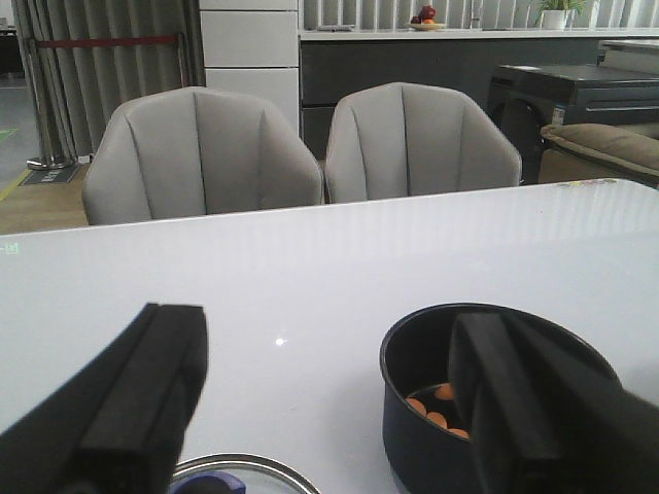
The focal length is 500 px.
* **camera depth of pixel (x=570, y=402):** 0.077 m
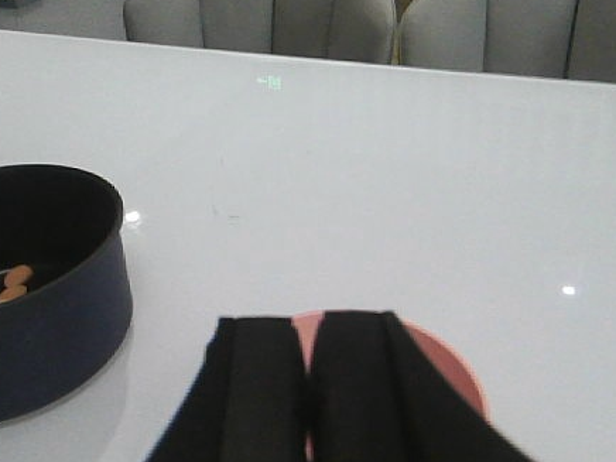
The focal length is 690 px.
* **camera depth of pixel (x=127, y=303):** 0.465 m
